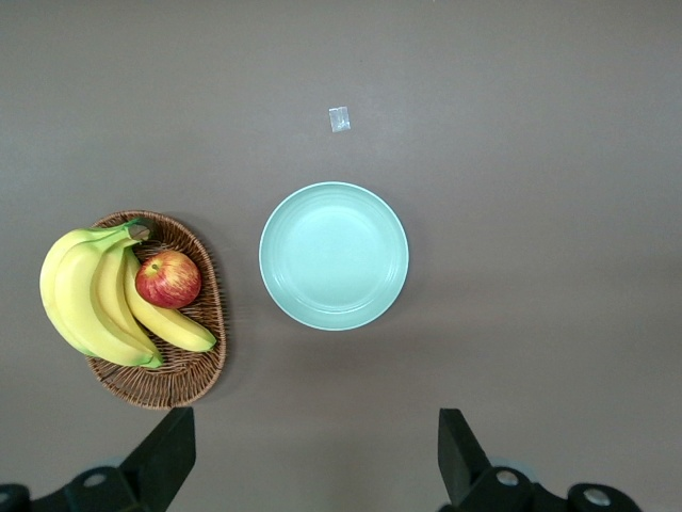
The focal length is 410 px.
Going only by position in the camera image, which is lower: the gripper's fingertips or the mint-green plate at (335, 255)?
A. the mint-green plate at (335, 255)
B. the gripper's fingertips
B
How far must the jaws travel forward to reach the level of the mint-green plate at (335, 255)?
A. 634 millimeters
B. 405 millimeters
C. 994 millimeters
B
